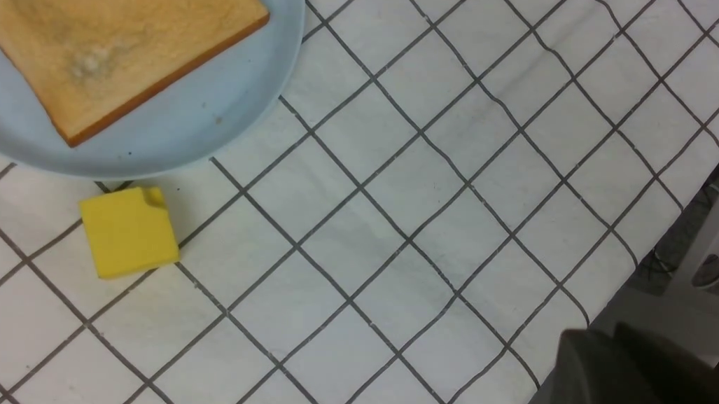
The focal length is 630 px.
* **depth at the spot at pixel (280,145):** 33.7 centimeters
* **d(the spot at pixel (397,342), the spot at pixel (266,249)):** 8.7 centimeters
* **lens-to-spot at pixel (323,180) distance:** 34.1 centimeters
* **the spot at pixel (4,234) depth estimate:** 29.8 centimeters
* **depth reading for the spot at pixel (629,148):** 39.2 centimeters
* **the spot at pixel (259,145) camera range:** 33.4 centimeters
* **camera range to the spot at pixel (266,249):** 32.8 centimeters
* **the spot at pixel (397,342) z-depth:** 33.9 centimeters
